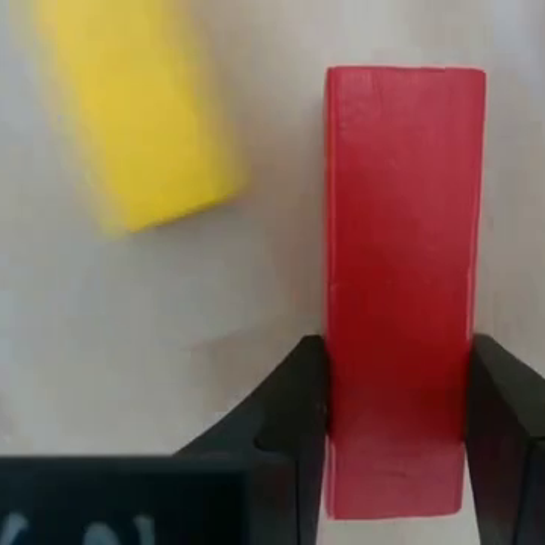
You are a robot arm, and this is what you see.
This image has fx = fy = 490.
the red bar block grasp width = 2.6 centimetres
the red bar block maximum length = 8.1 centimetres
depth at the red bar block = 8.1 centimetres
